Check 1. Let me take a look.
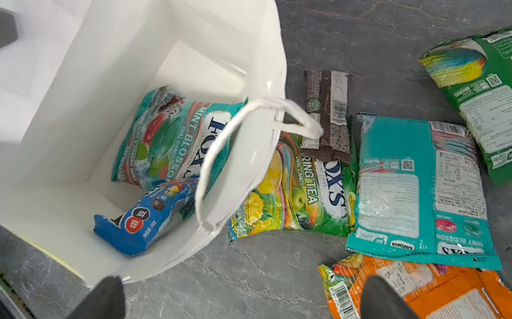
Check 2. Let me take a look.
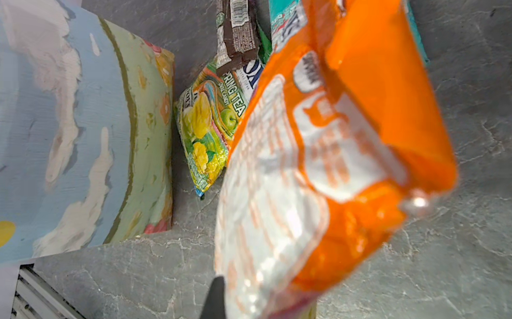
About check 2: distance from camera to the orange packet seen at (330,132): 6.2 centimetres.
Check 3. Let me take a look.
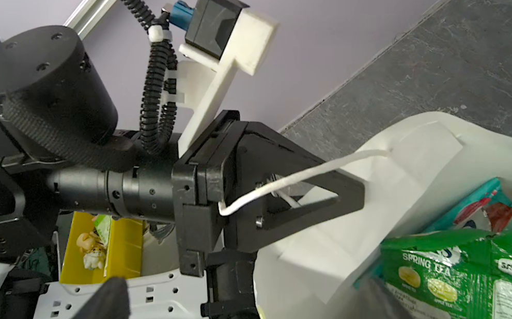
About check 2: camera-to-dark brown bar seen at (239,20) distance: 35.1 centimetres.
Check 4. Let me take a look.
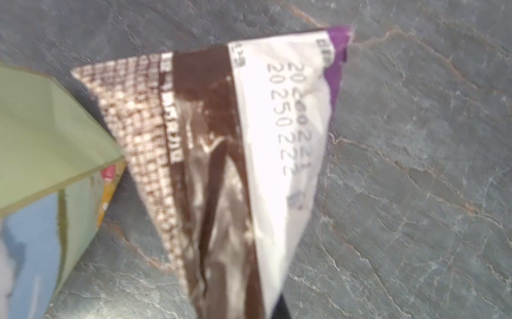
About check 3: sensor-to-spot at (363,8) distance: 55.7 centimetres.
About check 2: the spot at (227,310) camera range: 7.7 centimetres.
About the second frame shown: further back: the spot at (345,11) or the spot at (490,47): The spot at (490,47).
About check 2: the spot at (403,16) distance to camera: 6.6 centimetres.
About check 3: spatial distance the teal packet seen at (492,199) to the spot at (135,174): 24.1 centimetres.
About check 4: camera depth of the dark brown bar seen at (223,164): 6.5 centimetres.
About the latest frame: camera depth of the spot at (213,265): 6.5 centimetres.
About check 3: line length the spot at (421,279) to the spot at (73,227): 86.5 centimetres.
